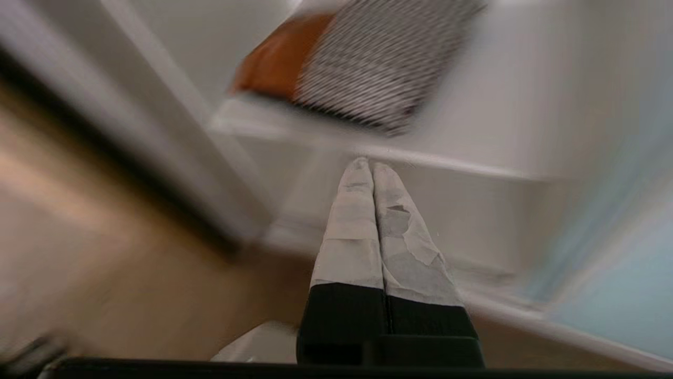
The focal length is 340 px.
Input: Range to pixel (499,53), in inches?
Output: 26.2 in
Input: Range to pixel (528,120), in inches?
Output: 22.6 in
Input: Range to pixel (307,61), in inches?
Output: 25.0 in
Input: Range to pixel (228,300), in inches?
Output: 44.3 in
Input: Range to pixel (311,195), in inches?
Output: 45.2 in
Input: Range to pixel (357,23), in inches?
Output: 25.9 in
